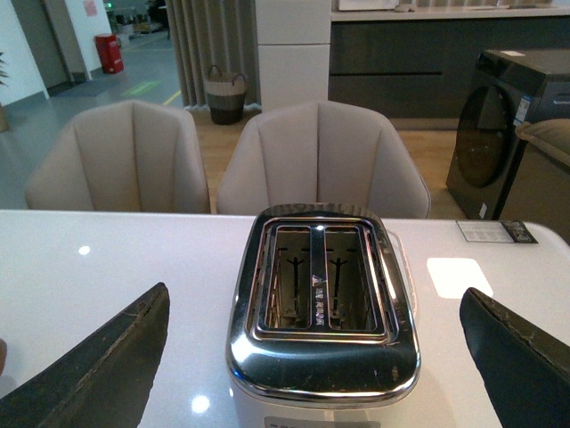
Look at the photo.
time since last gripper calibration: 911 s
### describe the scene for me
A two-slot toaster with a shiny metal top sits on a glossy white table, between two dark gripper fingers. Padded light-coloured chairs are lined up on the far side of the table. Behind them are cabinets, a basket by a curtain and a dark front-loading machine on the right.

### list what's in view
A toaster, a white table, chairs, a basket, a front-loading washer, cabinets, a curtain, a couple of small cards and the gripper fingers.

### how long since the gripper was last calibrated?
It was last calibrated 911 s ago.

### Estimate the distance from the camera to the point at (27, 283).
23.7 inches

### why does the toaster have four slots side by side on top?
It doesn't, there are just two slots on top.

